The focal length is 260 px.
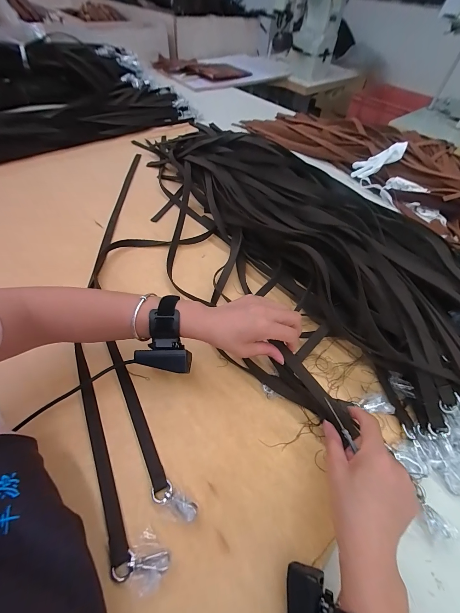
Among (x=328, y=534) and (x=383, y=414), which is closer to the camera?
(x=328, y=534)

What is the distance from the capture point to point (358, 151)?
2.592 ft

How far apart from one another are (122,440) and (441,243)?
57.5 centimetres

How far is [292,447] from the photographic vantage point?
33.3 cm

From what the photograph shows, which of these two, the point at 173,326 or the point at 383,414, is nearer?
the point at 173,326

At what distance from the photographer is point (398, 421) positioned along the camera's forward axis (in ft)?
1.169

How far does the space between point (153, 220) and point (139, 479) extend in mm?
506

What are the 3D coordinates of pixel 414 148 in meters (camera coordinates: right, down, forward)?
(0.534, -0.456, 0.753)

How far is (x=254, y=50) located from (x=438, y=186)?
5.395ft

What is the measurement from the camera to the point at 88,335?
31.9cm

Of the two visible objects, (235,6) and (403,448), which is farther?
(235,6)

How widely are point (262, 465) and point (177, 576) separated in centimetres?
13.0

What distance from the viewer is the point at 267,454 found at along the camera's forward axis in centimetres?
32.5

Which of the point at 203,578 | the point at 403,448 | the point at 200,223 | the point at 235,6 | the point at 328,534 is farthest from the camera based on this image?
the point at 235,6

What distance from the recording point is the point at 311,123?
89.3cm

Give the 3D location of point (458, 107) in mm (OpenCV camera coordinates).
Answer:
(1036, -903, 1181)

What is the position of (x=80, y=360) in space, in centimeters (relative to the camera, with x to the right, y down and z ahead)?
(-19.7, 7.0, 34.3)

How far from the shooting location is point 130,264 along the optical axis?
51.9 cm

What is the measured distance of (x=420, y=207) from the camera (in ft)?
2.201

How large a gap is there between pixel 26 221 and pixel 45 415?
57.5 centimetres

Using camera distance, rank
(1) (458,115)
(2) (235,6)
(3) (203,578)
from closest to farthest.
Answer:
(3) (203,578)
(1) (458,115)
(2) (235,6)

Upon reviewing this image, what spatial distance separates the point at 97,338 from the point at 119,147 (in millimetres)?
762

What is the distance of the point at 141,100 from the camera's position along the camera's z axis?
36.04 inches
